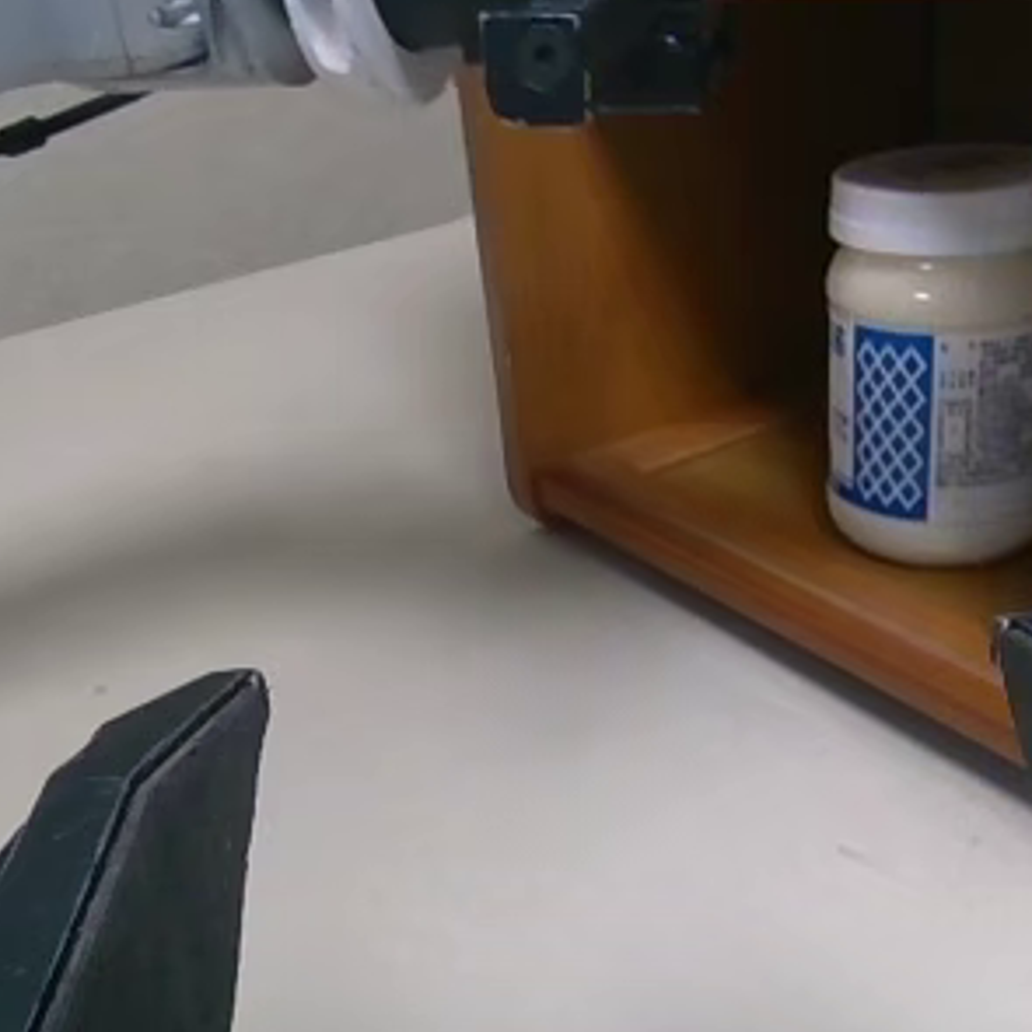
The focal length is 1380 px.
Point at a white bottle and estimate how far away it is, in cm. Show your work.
Location: (953, 351)
Edge pixels: (937, 566), (953, 146)
Size in the image = sqrt((953 - 937)^2 + (566 - 146)^2) = 420 px
Actual size ≈ 9.2 cm
Depth = focal length * actual size / size in the image = 1380 * 9.2 / 420 = 30.2 cm
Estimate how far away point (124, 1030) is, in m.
0.075
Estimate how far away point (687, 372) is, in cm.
39.5
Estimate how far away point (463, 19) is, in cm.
21.4
